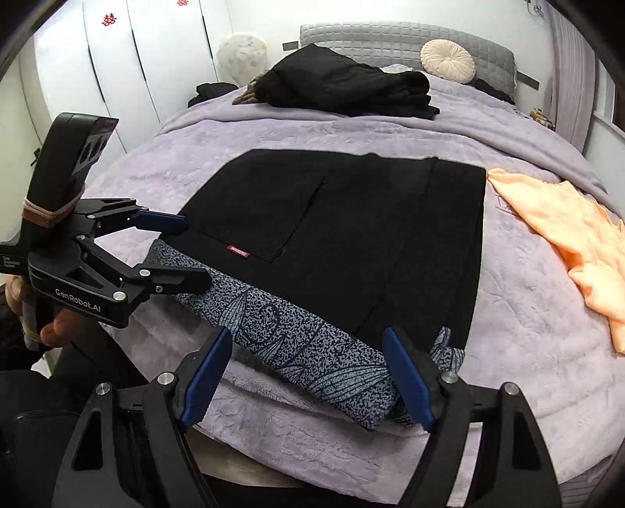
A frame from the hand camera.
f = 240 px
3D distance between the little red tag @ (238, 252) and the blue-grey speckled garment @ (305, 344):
9.8 cm.
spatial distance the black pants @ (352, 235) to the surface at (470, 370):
14.5 cm.
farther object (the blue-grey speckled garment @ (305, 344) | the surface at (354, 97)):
The surface at (354, 97).
